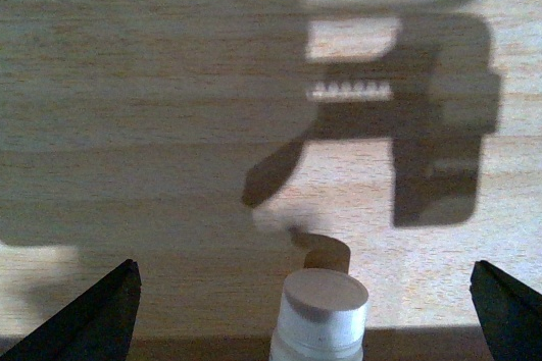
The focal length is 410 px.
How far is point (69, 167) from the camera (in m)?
0.125
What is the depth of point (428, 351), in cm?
14.9
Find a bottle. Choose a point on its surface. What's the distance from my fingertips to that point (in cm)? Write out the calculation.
Where the fingertips would meet: pixel (301, 276), depth ≈ 10.0 cm
Bottle: pixel (318, 345), depth ≈ 11.6 cm
Forward = object depth - fingertip depth = 11.6 - 10.0 = 1.6 cm
Right of the fingertips ≈ 0.6 cm
Down from the fingertips ≈ 2.3 cm
Distance = sqrt(forward^2 + right^2 + down^2) = sqrt(1.6^2 + 0.6^2 + 2.3^2) = 2.9 cm
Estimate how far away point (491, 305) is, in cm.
9.4
